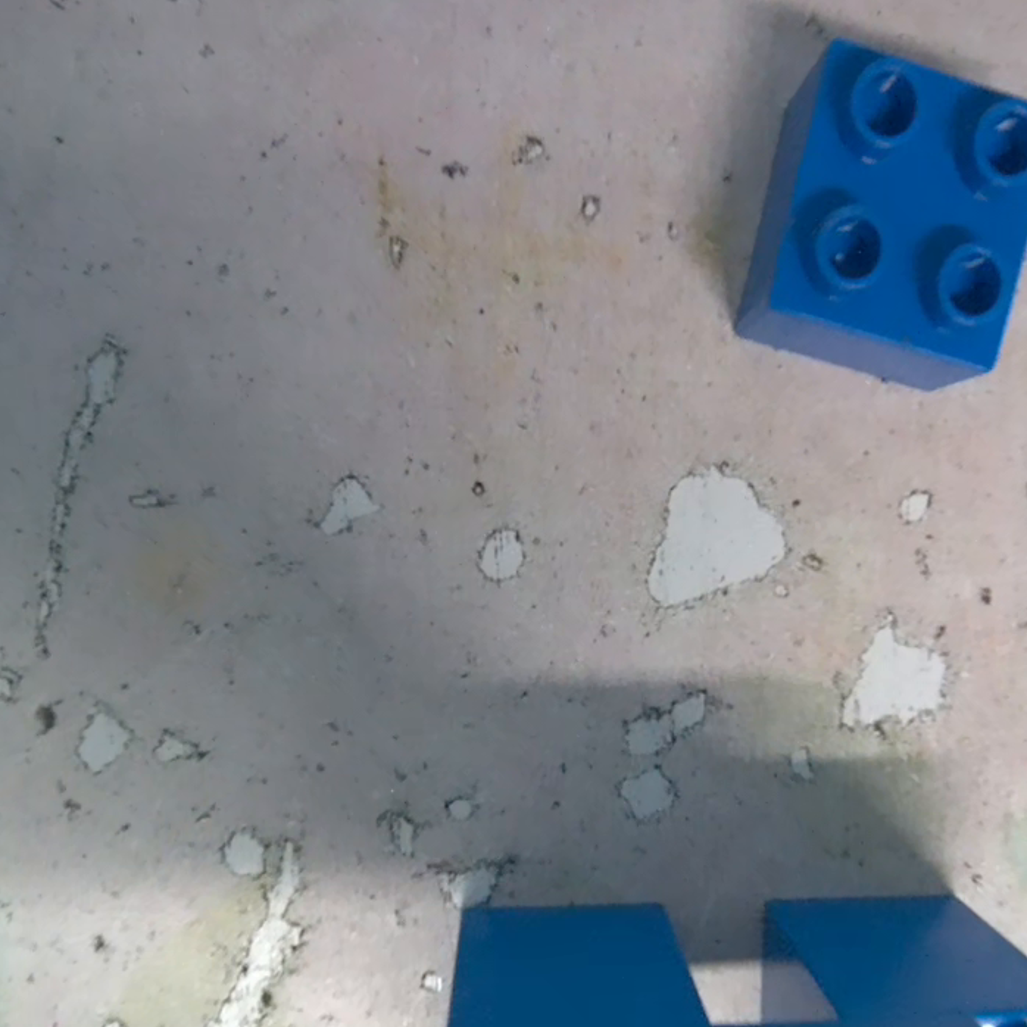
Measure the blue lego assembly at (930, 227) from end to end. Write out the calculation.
Physical span ~ 3.1 cm
Opposite edges: (770, 183), (1025, 254)
Span in pixels = sqrt((1025 - 770)**2 + (254 - 183)**2) = 265 px
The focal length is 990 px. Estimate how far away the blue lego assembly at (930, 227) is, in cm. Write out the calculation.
Depth = focal length * physical span / span in pixels = 990 * 3.1 / 265 = 11.6 cm
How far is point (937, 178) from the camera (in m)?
0.116
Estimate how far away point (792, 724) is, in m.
0.139
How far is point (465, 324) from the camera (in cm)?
12.8
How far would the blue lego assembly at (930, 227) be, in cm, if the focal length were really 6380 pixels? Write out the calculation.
Depth = focal length * physical span / span in pixels = 6380 * 3.1 / 265 = 74.6 cm
